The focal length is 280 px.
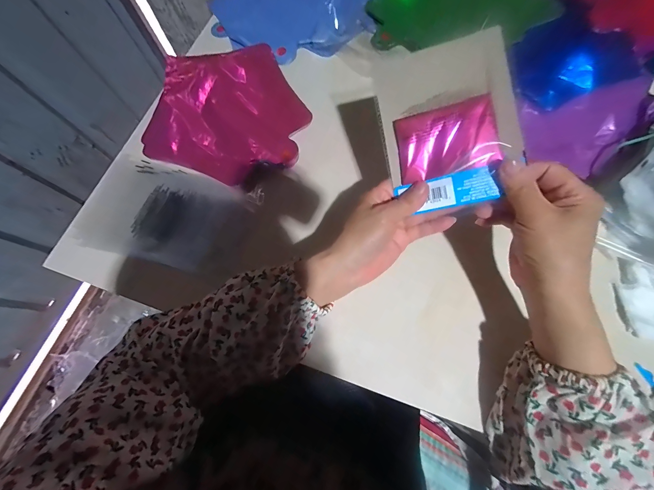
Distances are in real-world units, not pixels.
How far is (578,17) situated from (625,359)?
50.6 centimetres

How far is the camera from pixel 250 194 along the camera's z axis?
1.256 ft

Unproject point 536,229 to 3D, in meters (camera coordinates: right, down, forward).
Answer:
(0.166, -0.012, 0.221)

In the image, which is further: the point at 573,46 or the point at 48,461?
the point at 573,46

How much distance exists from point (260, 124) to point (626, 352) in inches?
20.27

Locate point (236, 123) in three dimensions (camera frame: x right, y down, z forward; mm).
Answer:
(-129, -173, 398)

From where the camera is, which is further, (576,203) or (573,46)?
(573,46)

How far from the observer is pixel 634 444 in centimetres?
19.7

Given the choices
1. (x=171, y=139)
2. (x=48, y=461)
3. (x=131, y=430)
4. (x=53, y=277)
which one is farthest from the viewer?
(x=53, y=277)

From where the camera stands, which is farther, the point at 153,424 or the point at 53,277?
the point at 53,277

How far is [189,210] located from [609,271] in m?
0.522

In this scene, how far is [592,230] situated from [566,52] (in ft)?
1.283

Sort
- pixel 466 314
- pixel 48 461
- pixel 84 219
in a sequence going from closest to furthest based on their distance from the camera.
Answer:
pixel 48 461 < pixel 466 314 < pixel 84 219

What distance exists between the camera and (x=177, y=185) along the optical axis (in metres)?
0.384

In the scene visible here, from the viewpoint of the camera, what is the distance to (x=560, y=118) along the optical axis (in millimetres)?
394

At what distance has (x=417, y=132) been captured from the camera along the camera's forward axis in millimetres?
263

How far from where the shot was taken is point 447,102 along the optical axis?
0.254 meters

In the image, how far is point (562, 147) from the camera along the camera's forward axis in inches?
14.98

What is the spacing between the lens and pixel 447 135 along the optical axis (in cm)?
25.5

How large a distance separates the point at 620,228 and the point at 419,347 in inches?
10.87

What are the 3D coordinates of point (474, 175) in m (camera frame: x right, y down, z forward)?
(0.133, -0.063, 0.252)

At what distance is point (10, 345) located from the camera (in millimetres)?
956

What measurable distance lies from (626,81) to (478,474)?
66.1cm
